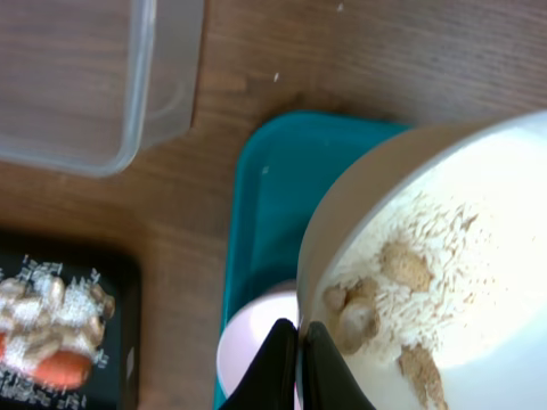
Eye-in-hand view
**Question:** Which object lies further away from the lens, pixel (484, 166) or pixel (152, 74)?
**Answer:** Pixel (152, 74) is the farther one.

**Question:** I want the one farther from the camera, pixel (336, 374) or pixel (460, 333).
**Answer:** Pixel (460, 333) is the farther one.

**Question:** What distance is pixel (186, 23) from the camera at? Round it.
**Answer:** The depth is 0.24 m.

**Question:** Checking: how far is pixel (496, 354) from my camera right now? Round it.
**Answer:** Looks like 0.12 m.

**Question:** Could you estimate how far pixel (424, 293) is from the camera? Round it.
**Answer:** 0.12 m from the camera.

